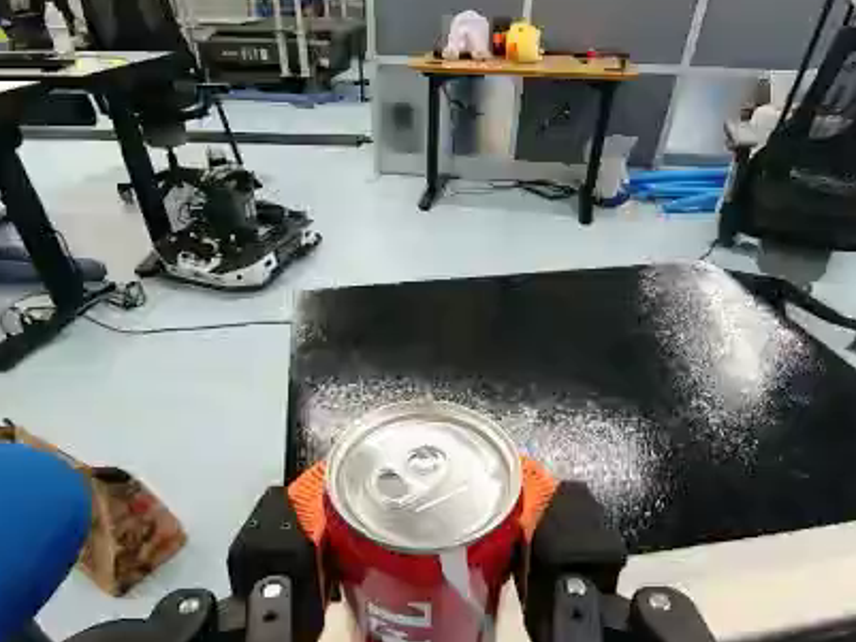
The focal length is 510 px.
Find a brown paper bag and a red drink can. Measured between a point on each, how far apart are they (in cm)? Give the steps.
Brown paper bag: pixel (135, 534), depth ≈ 102.8 cm
Red drink can: pixel (425, 474), depth ≈ 14.3 cm
Difference across the image ≈ 64.5 cm
Depth difference = 102.8 − 14.3 = 88.5 cm
Straight-line distance = √(difference across the image² + depth difference²) = √(64.5² + 88.5²) = 109.5 cm
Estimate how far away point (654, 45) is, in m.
2.605
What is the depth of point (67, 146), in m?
3.791
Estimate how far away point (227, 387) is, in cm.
161.8
